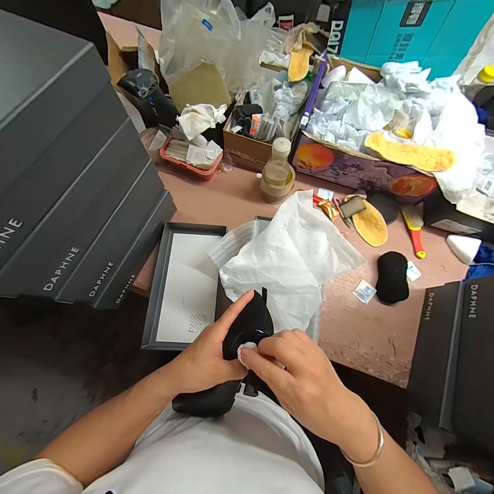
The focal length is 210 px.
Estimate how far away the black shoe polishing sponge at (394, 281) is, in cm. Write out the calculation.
Edge pixels: (390, 251), (393, 304)
Physical size ≈ 13.9 cm
Size in pixels = √((393 − 390)² + (304 − 251)²) = 53 px
Depth = focal length × physical size / size in pixels = 210 × 13.9 / 53 = 55.1 cm
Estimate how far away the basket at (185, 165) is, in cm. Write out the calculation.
Edge pixels: (160, 149), (217, 168)
Physical size ≈ 17.7 cm
Size in pixels = √((217 − 160)² + (168 − 149)²) = 60 px
Depth = focal length × physical size / size in pixels = 210 × 17.7 / 60 = 62.0 cm
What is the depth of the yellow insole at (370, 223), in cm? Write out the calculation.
Edge pixels: (355, 214), (384, 243)
Physical size ≈ 11.9 cm
Size in pixels = √((384 − 355)² + (243 − 214)²) = 41 px
Depth = focal length × physical size / size in pixels = 210 × 11.9 / 41 = 61.0 cm
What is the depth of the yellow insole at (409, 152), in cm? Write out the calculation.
Edge pixels: (364, 141), (454, 164)
Physical size ≈ 22.4 cm
Size in pixels = √((454 − 364)² + (164 − 141)²) = 93 px
Depth = focal length × physical size / size in pixels = 210 × 22.4 / 93 = 50.6 cm
